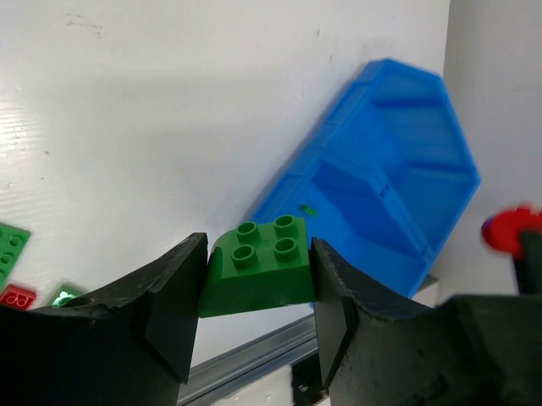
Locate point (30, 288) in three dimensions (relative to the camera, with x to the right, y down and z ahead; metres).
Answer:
(-0.218, 0.075, 0.299)

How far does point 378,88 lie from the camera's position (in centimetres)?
45.3

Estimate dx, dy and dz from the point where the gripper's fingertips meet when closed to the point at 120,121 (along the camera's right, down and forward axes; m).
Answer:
(-0.136, -0.097, 0.162)

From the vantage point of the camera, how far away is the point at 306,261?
0.120m

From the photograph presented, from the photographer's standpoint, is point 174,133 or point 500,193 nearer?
point 174,133

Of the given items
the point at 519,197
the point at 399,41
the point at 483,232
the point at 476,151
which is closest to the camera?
the point at 483,232

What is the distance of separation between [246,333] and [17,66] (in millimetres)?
382

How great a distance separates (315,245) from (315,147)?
284mm

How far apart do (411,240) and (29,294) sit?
16.55 inches

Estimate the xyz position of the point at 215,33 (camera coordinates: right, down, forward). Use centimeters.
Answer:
(-5.8, -17.9, 34.3)

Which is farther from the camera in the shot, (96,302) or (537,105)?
(537,105)

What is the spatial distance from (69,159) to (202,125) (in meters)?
0.132

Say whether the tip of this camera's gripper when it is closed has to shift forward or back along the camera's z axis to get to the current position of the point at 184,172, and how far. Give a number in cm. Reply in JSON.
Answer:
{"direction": "forward", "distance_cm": 20.7}

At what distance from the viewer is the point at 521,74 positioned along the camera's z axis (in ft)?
1.738

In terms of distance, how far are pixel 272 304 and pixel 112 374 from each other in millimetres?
70

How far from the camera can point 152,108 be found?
0.325 metres

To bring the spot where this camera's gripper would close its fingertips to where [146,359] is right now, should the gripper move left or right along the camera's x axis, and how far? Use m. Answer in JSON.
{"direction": "left", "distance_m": 0.022}

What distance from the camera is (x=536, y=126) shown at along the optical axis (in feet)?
1.722

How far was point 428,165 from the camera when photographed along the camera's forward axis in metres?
0.532

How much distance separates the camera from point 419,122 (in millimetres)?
462

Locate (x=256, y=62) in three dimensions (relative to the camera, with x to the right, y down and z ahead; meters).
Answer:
(-0.017, -0.163, 0.376)

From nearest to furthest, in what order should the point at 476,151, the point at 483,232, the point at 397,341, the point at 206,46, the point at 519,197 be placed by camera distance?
the point at 397,341, the point at 483,232, the point at 206,46, the point at 519,197, the point at 476,151

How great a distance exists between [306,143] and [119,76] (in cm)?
23.5

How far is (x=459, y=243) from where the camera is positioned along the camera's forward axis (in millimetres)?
664

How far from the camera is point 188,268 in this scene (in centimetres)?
11.1

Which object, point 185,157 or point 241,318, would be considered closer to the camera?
point 185,157

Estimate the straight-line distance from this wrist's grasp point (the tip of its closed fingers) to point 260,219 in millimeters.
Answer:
232
